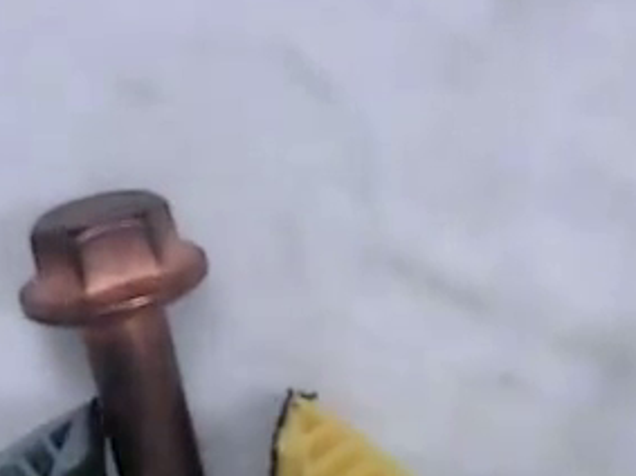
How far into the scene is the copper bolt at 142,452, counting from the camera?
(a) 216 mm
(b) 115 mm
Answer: b
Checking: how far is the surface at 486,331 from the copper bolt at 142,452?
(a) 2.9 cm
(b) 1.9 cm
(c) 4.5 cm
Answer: c
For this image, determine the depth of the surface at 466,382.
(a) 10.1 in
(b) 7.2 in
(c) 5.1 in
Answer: c
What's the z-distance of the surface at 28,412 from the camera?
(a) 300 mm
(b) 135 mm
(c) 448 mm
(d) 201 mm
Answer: b
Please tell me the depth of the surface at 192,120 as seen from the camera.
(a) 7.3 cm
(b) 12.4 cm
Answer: b
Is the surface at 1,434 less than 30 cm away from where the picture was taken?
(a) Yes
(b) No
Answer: a
